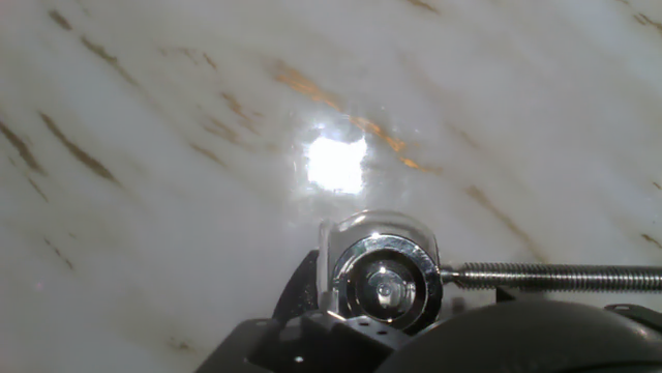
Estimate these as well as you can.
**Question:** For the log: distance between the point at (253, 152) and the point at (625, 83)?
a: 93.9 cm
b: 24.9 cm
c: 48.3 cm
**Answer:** b

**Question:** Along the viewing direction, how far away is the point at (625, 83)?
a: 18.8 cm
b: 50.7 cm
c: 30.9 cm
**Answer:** c

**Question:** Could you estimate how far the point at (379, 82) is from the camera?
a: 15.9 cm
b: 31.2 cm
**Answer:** b

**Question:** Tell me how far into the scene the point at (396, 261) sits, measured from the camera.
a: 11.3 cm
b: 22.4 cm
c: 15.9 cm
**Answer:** b

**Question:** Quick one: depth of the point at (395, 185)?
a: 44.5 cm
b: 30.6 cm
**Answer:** b

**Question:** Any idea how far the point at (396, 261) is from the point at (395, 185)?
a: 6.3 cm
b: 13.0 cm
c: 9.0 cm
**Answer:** c

